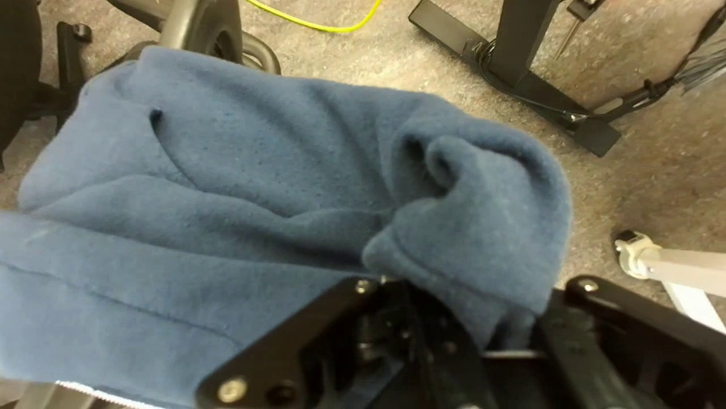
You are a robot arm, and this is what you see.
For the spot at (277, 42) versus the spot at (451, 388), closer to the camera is the spot at (451, 388).
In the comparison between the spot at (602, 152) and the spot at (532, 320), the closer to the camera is the spot at (532, 320).
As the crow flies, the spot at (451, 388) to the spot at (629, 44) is one hundred twenty-one centimetres.
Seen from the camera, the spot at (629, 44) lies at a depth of one hundred two centimetres.
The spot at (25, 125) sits one hundred fifty-one centimetres from the camera.
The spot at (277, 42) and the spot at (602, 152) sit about ninety-four centimetres from each other.
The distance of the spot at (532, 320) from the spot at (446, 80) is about one hundred ten centimetres.
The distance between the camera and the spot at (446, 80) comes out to one hundred twelve centimetres.
